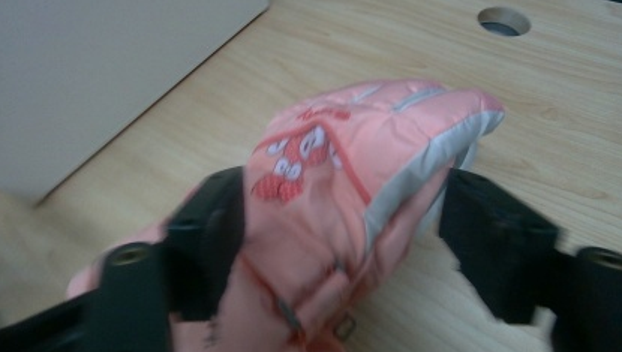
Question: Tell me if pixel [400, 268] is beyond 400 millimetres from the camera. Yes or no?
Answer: no

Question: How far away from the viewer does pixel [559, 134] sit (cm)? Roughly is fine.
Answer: About 25 centimetres.

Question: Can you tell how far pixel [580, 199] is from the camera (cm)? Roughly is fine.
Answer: Around 22 centimetres.

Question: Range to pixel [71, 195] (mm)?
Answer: 229 millimetres from the camera.

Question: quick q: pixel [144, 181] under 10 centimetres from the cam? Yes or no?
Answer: no

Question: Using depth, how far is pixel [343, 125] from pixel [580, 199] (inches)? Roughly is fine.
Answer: 7 inches or so.

